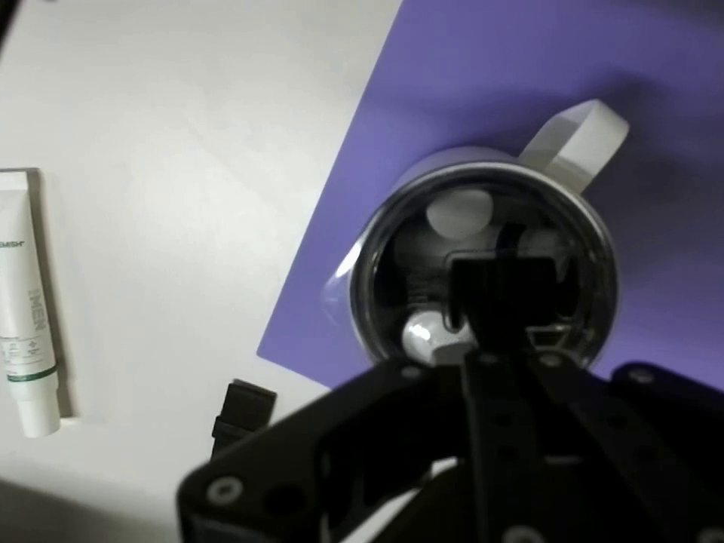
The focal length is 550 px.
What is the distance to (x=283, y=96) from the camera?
0.265 metres

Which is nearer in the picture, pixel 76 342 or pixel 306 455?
pixel 306 455

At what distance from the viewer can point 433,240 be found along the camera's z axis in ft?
0.600

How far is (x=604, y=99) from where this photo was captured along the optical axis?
0.802ft

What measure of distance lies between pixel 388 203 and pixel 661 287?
0.556ft

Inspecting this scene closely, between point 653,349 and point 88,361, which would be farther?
point 88,361

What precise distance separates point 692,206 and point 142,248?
27.3 centimetres

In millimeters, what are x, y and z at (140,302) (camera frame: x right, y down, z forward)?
(-119, 16, 304)

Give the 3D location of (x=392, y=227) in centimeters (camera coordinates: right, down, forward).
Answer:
(1.0, -1.4, 17.3)

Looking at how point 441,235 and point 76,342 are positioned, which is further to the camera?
point 76,342

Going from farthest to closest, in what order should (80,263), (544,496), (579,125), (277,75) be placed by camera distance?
(80,263) → (277,75) → (579,125) → (544,496)

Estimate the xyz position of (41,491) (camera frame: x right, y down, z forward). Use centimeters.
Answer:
(-19.5, 13.5, 34.8)

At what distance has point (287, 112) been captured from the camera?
0.266m

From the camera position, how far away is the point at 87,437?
0.333 m

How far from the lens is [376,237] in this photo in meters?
0.175

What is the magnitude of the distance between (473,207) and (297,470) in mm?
109

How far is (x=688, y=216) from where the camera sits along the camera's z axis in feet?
0.831

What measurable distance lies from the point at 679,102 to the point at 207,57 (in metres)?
0.216

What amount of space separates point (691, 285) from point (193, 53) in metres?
0.263

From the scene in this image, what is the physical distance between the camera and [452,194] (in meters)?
0.171

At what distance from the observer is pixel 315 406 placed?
108mm

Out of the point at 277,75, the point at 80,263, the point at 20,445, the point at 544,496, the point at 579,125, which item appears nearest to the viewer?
the point at 544,496

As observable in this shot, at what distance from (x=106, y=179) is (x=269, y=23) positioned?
0.114m
